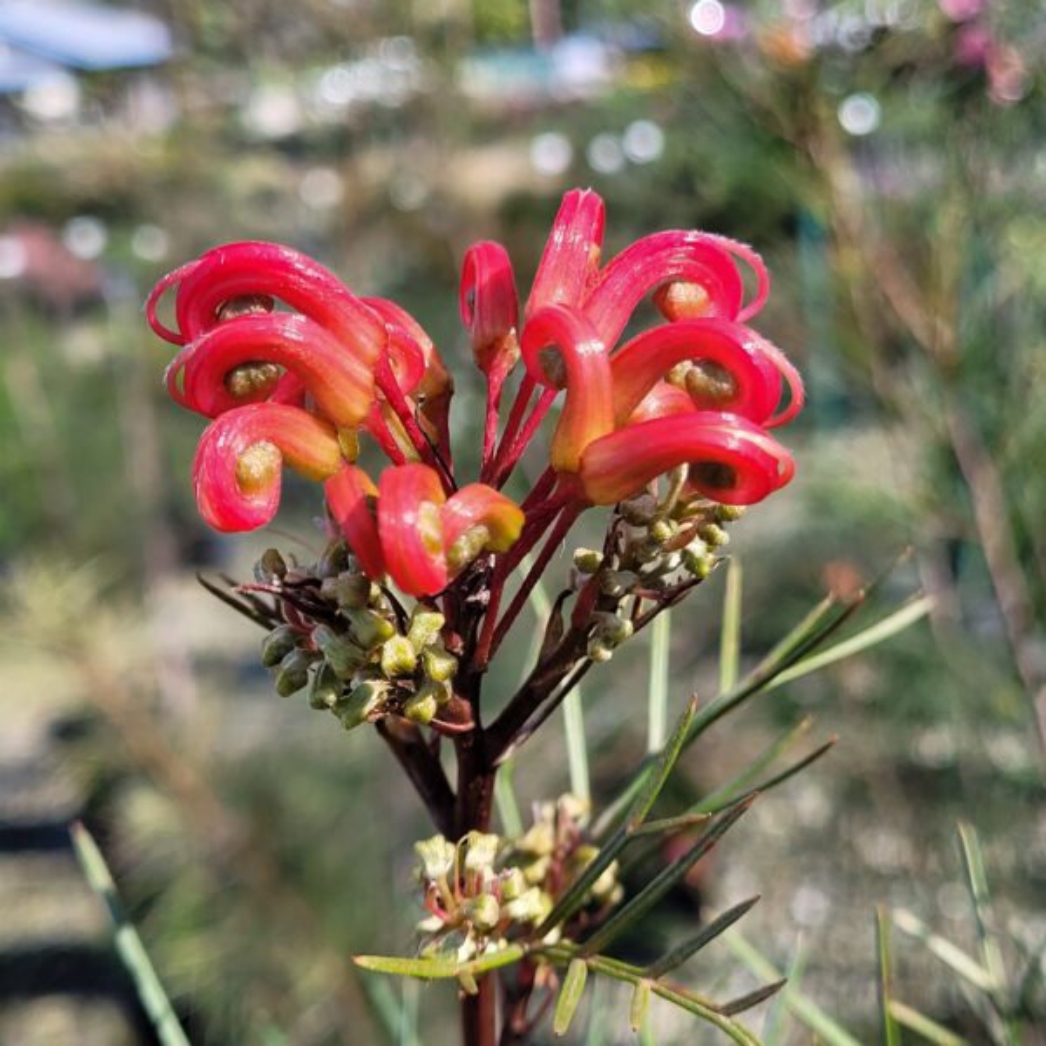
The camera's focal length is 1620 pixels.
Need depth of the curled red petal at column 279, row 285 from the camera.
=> Estimated at 10.6 cm.
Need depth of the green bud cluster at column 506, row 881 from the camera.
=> Estimated at 10.9 cm.
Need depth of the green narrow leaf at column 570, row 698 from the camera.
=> Estimated at 12.9 cm.
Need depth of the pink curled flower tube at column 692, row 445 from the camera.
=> Estimated at 9.8 cm.
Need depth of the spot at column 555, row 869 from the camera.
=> Estimated at 11.9 cm.
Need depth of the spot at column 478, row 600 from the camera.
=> Estimated at 10.5 cm.
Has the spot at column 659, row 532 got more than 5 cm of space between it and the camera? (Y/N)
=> Y.
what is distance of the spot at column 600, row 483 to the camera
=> 10.0 cm from the camera.
